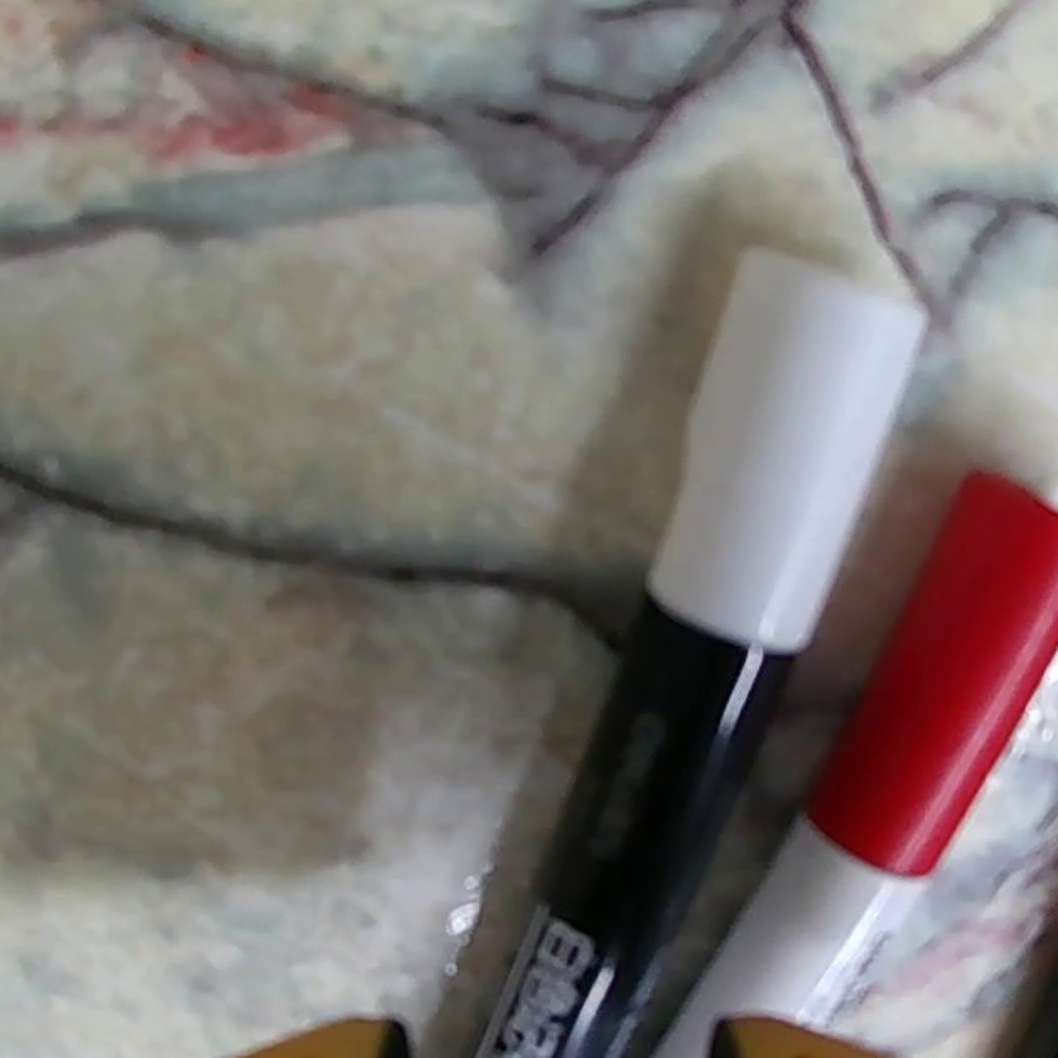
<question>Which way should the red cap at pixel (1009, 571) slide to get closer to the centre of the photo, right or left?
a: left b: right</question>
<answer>a</answer>
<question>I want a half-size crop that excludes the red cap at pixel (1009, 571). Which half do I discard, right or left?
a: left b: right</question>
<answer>b</answer>
